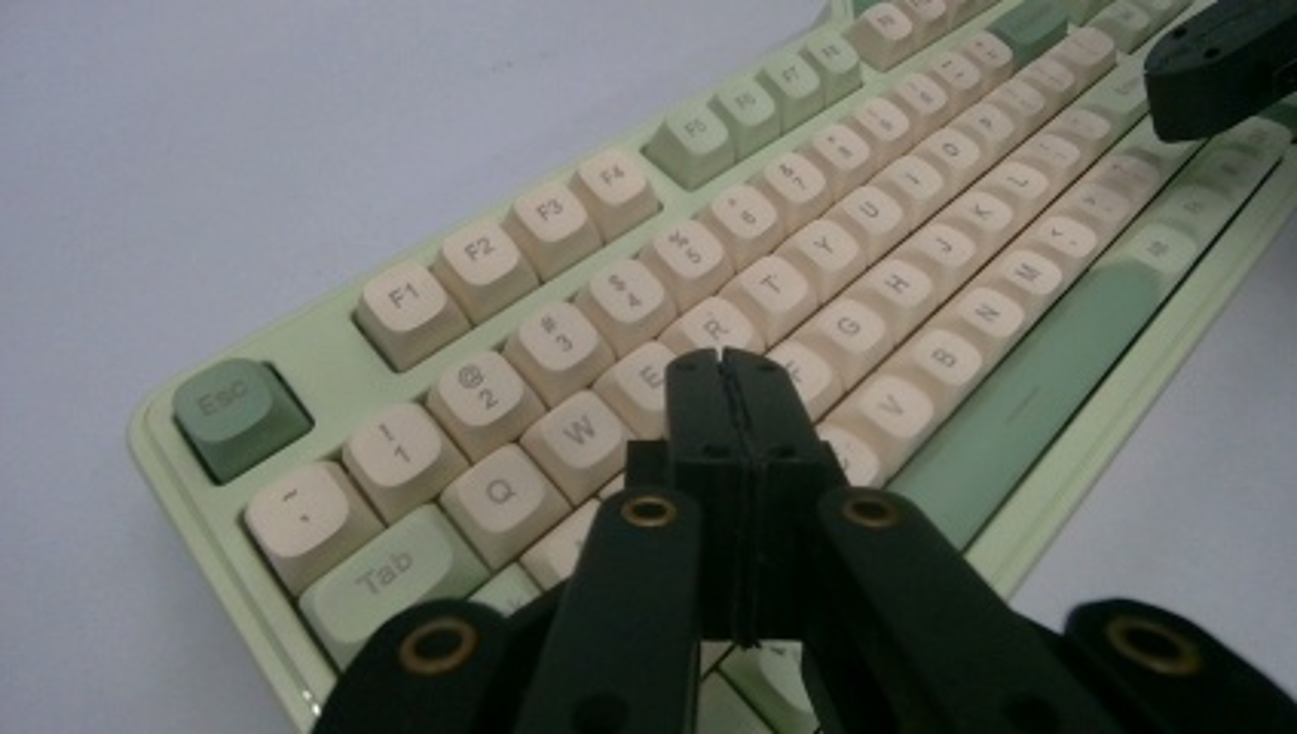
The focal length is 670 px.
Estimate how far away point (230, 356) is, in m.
0.14
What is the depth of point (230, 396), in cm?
12.2
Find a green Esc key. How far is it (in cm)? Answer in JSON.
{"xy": [240, 417], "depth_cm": 12.1}
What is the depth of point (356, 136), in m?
0.22
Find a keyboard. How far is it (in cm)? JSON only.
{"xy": [913, 215], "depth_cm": 17.3}
